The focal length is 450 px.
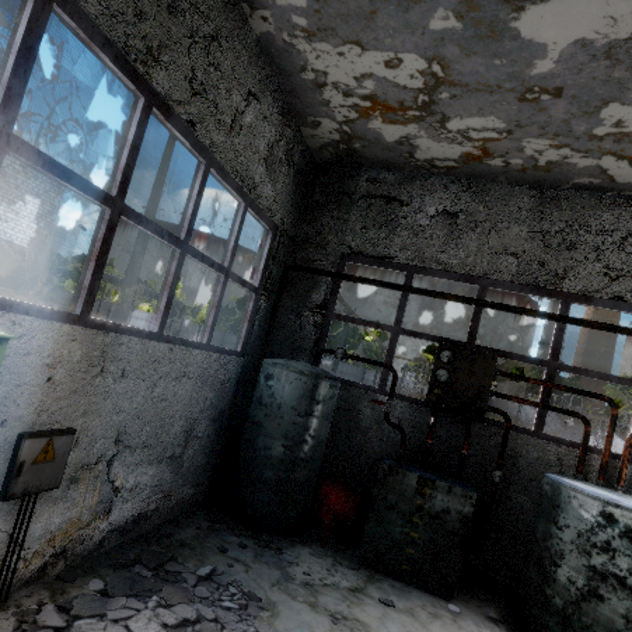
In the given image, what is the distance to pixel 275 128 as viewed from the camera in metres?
7.23

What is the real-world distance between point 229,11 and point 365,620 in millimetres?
7516

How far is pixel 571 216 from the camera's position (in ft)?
26.7

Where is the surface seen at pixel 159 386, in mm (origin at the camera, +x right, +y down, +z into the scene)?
(-2032, 899, 5591)

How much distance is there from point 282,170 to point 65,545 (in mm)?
6346

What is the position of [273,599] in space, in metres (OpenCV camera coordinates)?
(-0.52, 3.39, 5.32)

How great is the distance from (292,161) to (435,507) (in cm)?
625

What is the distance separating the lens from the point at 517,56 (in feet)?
18.0

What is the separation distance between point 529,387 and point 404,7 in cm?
4018

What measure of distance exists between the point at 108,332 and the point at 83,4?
287 cm

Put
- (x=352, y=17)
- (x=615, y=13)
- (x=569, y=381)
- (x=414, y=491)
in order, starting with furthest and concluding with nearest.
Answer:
(x=569, y=381) > (x=414, y=491) > (x=352, y=17) > (x=615, y=13)

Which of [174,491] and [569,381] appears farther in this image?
[569,381]

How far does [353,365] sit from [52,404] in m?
41.8

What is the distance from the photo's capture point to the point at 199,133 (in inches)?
208

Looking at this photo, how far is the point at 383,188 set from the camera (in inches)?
354

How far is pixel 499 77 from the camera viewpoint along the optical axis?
5.90 m

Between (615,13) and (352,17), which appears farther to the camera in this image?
(352,17)

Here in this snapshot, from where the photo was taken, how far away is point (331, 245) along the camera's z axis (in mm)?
9049

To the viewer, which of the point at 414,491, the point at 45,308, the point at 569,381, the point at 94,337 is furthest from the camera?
the point at 569,381

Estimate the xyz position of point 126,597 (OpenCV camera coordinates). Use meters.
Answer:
(-1.94, 2.88, 4.40)

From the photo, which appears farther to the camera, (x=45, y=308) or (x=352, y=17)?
(x=352, y=17)

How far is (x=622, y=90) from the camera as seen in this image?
569cm

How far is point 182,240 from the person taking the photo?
5.48m
